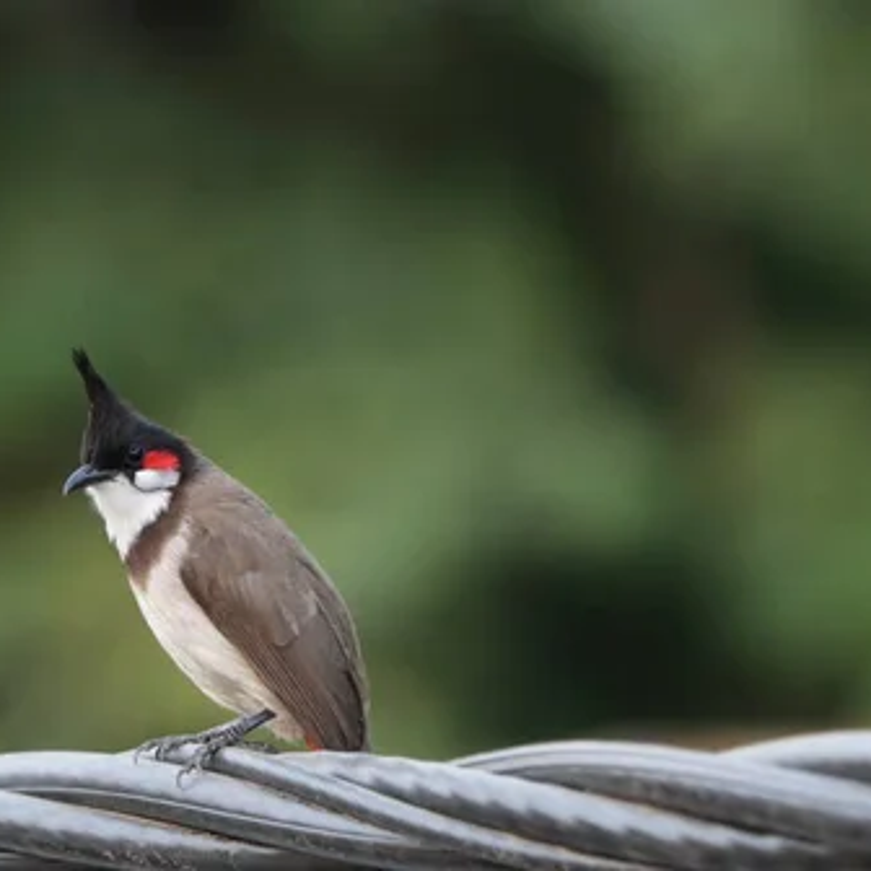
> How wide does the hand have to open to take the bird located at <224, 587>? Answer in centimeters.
4.9 cm
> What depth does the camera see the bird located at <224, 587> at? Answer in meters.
0.924 m
